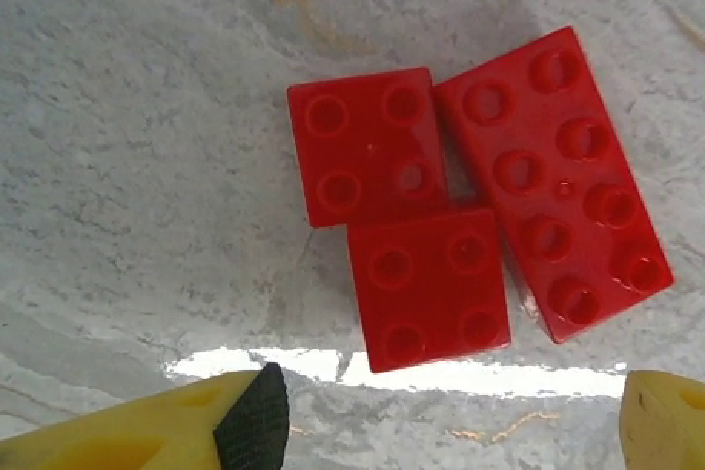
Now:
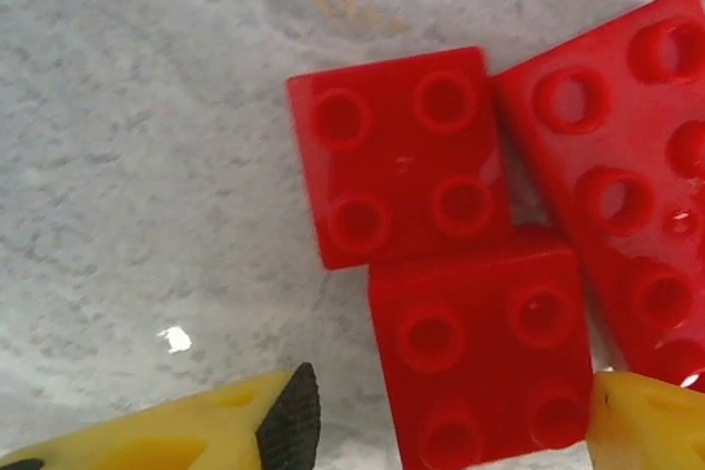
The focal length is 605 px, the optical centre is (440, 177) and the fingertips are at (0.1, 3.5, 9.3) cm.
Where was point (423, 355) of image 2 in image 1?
[385, 287]
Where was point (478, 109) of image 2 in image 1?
[425, 110]
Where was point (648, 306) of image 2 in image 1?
[543, 246]
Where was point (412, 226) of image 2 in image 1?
[378, 194]
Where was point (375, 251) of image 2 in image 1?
[352, 212]
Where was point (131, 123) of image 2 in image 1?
[162, 118]
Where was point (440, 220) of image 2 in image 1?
[398, 189]
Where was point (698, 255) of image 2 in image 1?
[576, 211]
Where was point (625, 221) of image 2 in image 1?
[527, 187]
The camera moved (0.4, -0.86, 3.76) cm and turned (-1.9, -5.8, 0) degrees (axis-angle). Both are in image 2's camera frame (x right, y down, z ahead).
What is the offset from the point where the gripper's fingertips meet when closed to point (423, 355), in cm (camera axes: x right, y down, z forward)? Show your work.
Same point in image 1: (385, 287)
Lens distortion: small
Without the rotation = (385, 287) rotated by (1.9, 5.8, 0) degrees = (447, 266)
Parallax in y = 266 − 355 = -89 px
Pixels from centre = 266 − 177 = 89 px
Depth = (focal length × move down − pixels from centre × move ahead) ÷ parallax = (605 × (-0.86) − 89 × 3.76) ÷ (-89) = (-520.3 − 334.64) ÷ (-89) = -854.94 ÷ (-89) = 9.6 cm
Right of the camera = (x − centre x) × depth ÷ focal length = (423 − 440) × 9.6 ÷ 605 = -0.3 cm
Down from the camera = (y − centre y) × depth ÷ focal length = (355 − 177) × 9.6 ÷ 605 = 2.8 cm
Offset = (right, down, depth) − fingertips = (-0.3, 2.8, 9.6) − (0.1, 3.5, 9.3) = (-0.4, -0.7, 0.3) cm
Between the fingers? maybe
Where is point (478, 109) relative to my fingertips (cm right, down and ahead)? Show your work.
Same point in image 1: (425, 110)
Lens distortion: small
Without the rotation = (425, 110) rotated by (1.9, 5.8, 0) degrees = (486, 89)
Parallax in y = 89 − 109 = -20 px
Pixels from centre = 89 − 177 = -88 px
Depth = (focal length × move down − pixels from centre × move ahead) ÷ parallax = (605 × (-0.86) − (-88) × 3.76) ÷ (-20) = (-520.3 − (-330.88)) ÷ (-20) = -189.42 ÷ (-20) = 9.5 cm
Right of the camera = (x − centre x) × depth ÷ focal length = (478 − 440) × 9.5 ÷ 605 = 0.6 cm
Down from the camera = (y − centre y) × depth ÷ focal length = (109 − 177) × 9.5 ÷ 605 = -1.1 cm
Offset = (right, down, depth) − fingertips = (0.6, -1.1, 9.5) − (0.1, 3.5, 9.3) = (0.5, -4.6, 0.2) cm
Between the fingers? no
